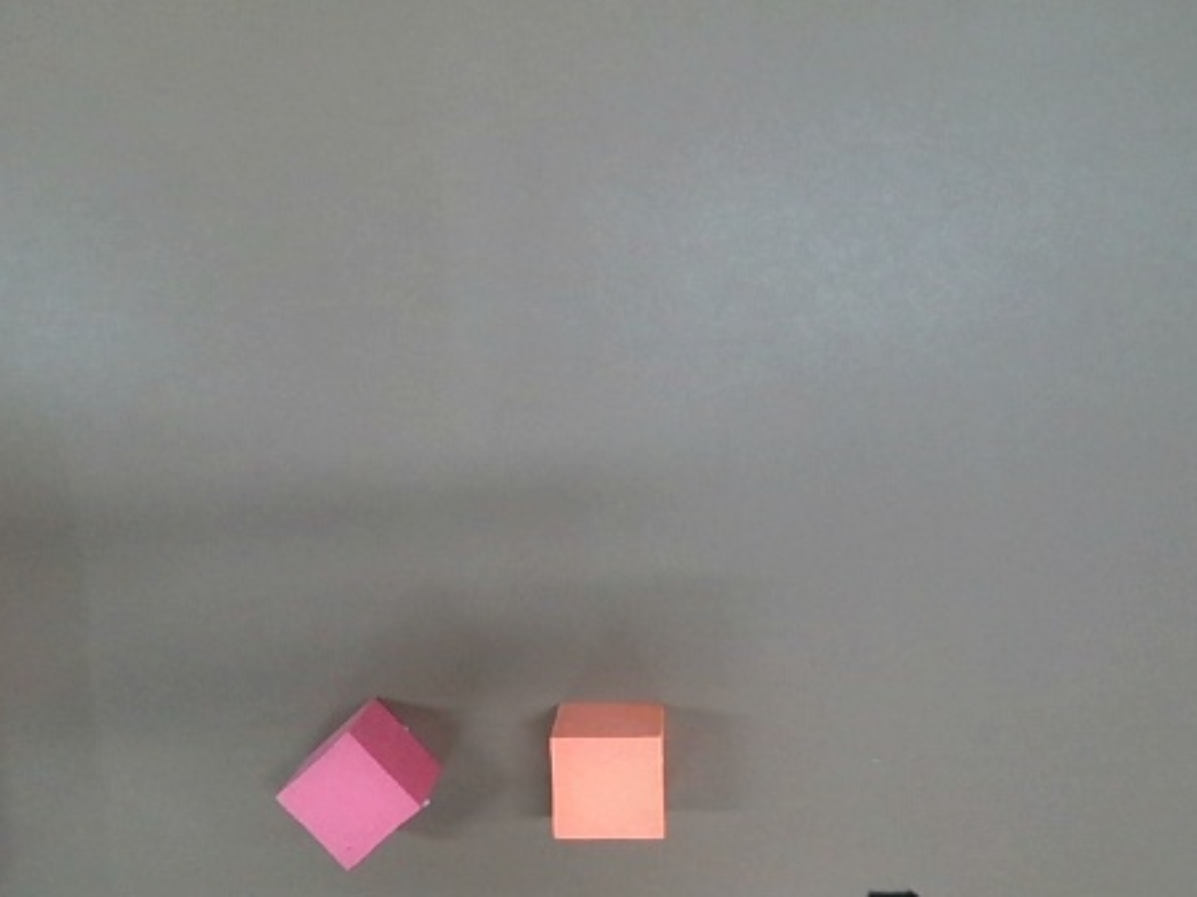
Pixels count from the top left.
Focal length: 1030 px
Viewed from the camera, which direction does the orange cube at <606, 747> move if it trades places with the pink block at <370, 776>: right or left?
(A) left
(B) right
(A)
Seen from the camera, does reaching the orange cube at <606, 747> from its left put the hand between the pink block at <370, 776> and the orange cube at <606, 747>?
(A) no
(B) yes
(B)
